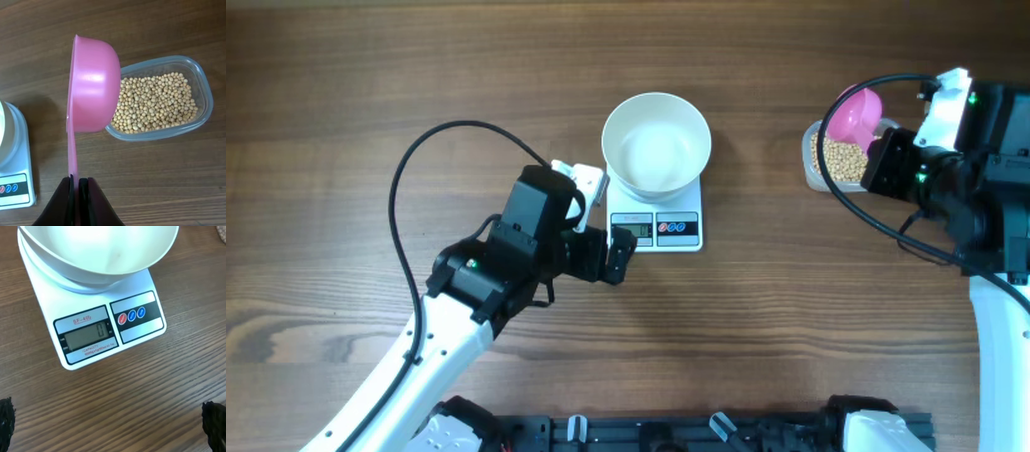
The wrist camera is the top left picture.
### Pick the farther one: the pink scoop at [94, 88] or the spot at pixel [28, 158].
The spot at pixel [28, 158].

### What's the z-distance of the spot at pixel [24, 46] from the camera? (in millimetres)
454 millimeters.

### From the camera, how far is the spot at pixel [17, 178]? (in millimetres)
364 millimeters.

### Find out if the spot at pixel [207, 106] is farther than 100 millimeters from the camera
Yes.

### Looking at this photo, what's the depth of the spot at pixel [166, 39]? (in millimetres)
419 millimeters.

